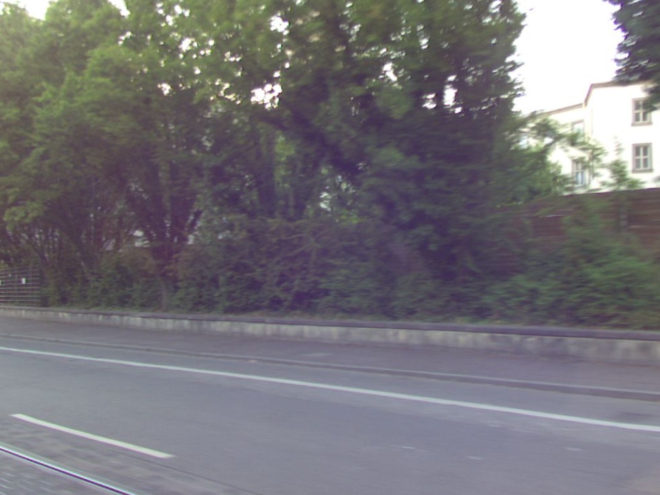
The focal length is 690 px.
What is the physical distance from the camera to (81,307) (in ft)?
94.2

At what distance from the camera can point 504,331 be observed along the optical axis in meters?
12.7

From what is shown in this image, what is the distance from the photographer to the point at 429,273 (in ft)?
57.7

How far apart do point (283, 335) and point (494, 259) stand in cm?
569

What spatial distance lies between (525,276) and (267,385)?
6112 millimetres

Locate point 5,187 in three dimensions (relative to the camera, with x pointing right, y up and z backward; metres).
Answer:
(-11.27, 2.02, -24.05)

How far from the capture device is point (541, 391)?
31.7ft

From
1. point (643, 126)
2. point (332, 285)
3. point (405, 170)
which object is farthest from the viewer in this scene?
point (643, 126)

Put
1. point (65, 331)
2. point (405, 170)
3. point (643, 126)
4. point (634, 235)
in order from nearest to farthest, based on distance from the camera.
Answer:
point (405, 170) < point (634, 235) < point (65, 331) < point (643, 126)

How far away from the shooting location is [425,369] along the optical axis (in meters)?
11.8

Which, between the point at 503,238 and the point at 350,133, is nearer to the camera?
the point at 350,133

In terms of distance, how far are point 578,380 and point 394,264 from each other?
902cm

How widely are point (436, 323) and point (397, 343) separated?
97cm

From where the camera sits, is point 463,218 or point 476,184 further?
point 463,218

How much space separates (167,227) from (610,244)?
49.8ft

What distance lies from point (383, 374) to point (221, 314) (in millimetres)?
9245

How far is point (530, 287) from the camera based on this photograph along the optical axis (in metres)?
13.2

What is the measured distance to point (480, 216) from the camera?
14.2m

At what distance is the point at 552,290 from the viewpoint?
12827mm

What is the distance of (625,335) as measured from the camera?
1111 cm

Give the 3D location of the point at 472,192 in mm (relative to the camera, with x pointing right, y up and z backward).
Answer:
(3139, 1174, -15278)

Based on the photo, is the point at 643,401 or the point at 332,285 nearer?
the point at 643,401

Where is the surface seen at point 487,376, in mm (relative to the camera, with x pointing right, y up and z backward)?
(2507, -1989, -10826)
